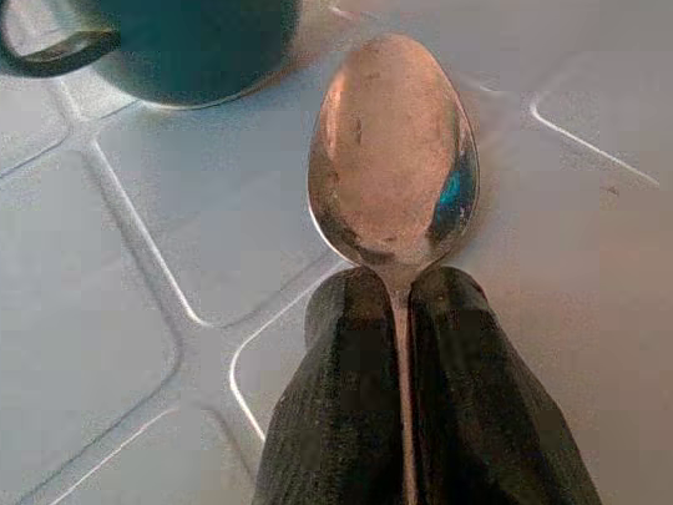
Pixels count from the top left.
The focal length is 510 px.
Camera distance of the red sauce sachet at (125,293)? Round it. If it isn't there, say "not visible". not visible
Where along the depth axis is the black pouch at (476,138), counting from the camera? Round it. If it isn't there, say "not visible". not visible
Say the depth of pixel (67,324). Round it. Somewhere near 5 inches.
